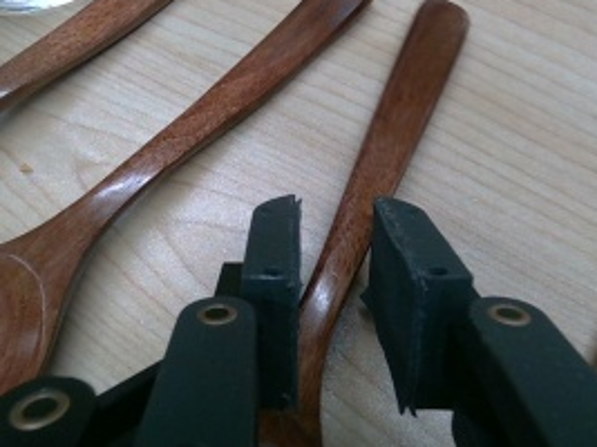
Looking at this photo, what's the depth of pixel 560,280? Roughly is fine. Don't use digits. Answer: twelve centimetres
Tell me how far into the scene pixel 372,48 sits, measured from the camera. Roughly is fine. Don't use digits. Answer: fourteen centimetres
Determine whether pixel 249,108 is located at a distance greater than 20 centimetres from the camera. Answer: no
